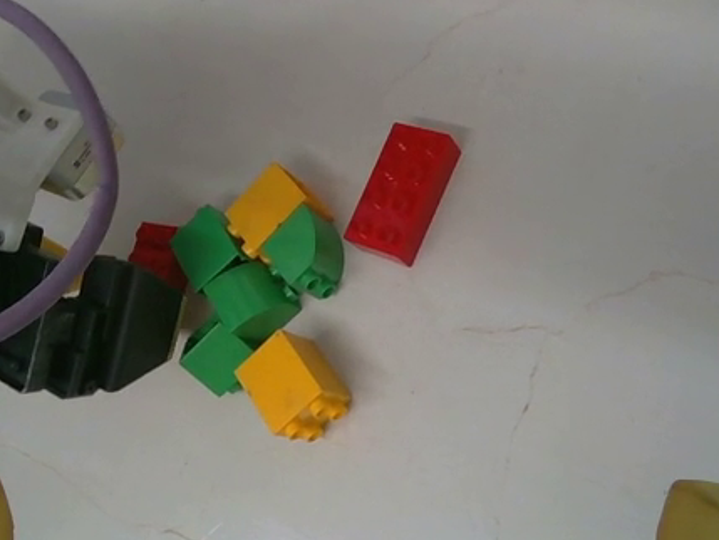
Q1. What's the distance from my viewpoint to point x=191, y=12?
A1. 44.5 centimeters, roughly.

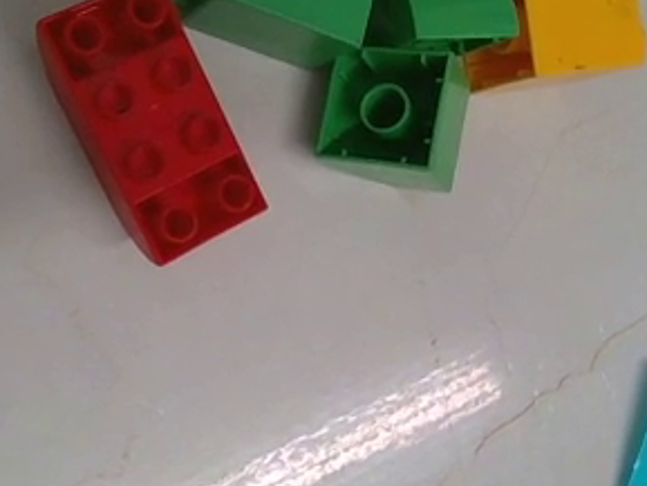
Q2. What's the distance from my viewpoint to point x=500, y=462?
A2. 27.1 centimeters, roughly.

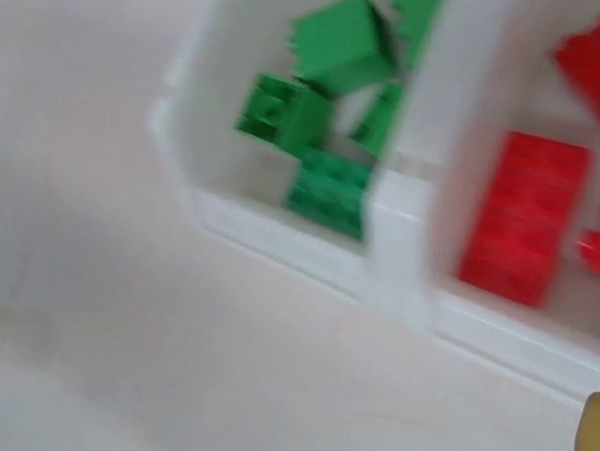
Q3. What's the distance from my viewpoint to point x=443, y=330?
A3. 22.5 centimeters, roughly.

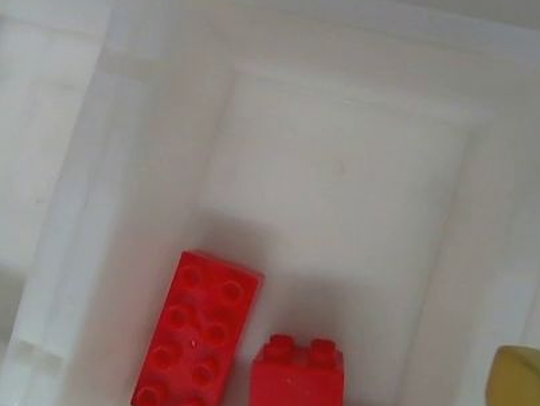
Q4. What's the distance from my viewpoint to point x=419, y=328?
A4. 20.4 centimeters, roughly.

